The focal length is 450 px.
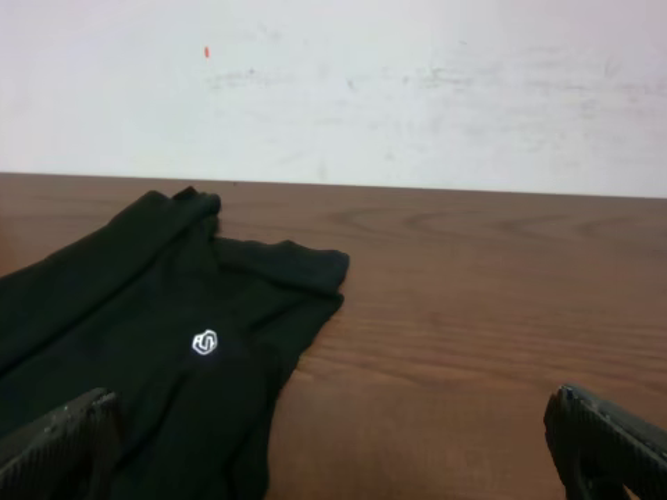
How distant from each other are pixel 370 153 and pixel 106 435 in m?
0.54

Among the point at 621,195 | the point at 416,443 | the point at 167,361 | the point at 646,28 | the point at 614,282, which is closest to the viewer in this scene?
the point at 416,443

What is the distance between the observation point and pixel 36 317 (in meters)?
0.35

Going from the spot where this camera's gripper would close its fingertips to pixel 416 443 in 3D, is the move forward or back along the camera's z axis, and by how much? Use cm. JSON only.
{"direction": "forward", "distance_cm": 18.4}

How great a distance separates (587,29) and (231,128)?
0.44 metres

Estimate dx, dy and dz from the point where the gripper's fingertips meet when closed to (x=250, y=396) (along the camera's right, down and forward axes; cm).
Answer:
(-5.2, 5.8, 18.7)

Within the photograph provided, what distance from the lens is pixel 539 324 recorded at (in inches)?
14.96

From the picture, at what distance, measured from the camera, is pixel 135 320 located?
0.37 meters

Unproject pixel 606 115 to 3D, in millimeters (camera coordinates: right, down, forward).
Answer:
(342, -168, 557)

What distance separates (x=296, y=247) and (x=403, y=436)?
0.23m

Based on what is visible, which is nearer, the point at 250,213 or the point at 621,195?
the point at 250,213

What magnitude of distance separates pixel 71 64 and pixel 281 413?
52.6 cm

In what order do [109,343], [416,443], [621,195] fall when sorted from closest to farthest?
[416,443], [109,343], [621,195]

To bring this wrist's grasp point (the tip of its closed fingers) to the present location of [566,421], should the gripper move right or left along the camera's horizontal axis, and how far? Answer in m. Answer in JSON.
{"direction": "right", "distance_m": 0.046}

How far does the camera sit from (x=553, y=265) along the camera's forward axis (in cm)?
45.8

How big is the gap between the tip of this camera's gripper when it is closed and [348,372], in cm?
24.1

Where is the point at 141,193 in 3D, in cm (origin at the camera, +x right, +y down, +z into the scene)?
(-25.0, -7.3, 58.7)

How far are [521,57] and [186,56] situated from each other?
15.85 inches

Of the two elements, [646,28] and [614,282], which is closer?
[614,282]

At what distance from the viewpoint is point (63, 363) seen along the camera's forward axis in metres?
0.33

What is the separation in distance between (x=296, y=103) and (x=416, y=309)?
1.048 ft

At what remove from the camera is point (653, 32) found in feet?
1.67

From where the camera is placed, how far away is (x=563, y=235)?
51.3 centimetres

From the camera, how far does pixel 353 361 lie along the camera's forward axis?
13.34 inches

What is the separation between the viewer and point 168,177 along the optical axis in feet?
2.08

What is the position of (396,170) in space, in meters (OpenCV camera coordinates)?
(0.085, -0.108, 0.609)

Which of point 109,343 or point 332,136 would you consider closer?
point 109,343
